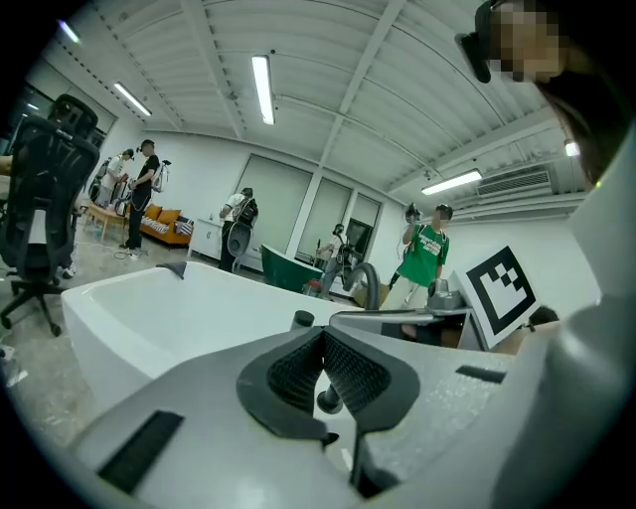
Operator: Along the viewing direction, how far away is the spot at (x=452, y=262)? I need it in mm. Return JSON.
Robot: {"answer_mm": 2807}
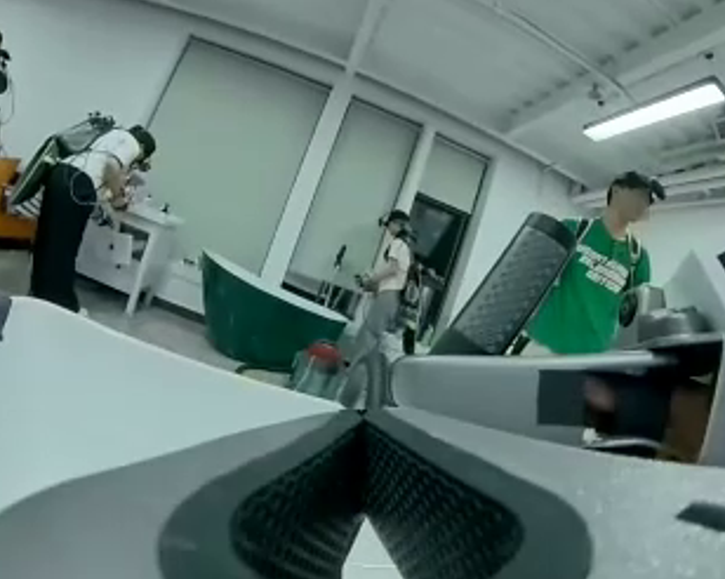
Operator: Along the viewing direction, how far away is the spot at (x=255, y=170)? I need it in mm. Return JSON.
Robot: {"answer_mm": 3147}
